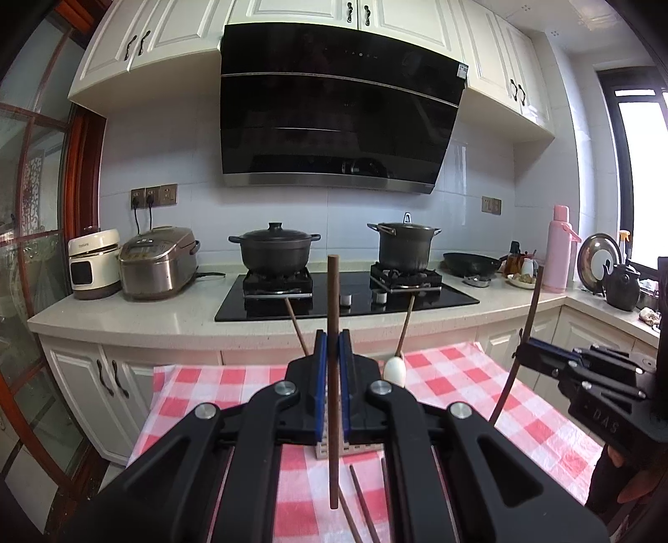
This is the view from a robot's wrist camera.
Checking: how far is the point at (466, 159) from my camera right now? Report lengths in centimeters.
118.3 cm
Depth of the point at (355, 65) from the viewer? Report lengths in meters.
0.659 m
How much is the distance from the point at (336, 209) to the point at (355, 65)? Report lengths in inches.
24.4 in
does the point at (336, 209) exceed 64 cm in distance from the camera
yes
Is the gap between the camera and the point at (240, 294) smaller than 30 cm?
no
